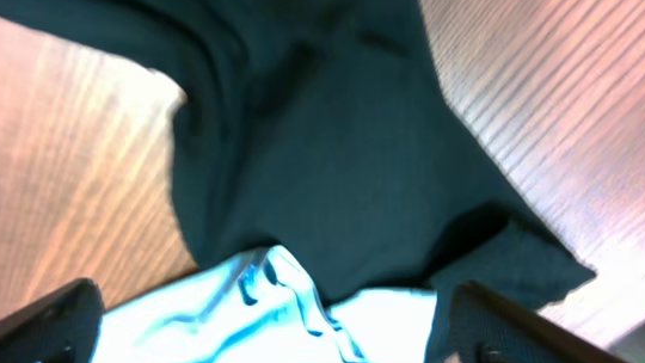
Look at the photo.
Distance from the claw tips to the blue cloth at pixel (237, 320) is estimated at 19 cm.
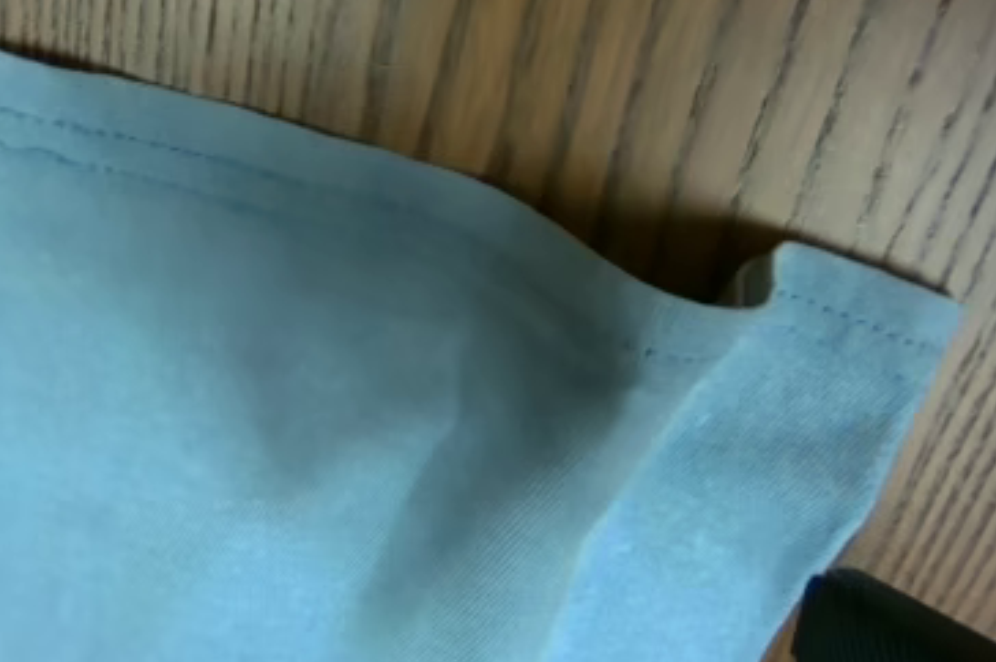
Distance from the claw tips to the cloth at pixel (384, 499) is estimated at 8 cm.
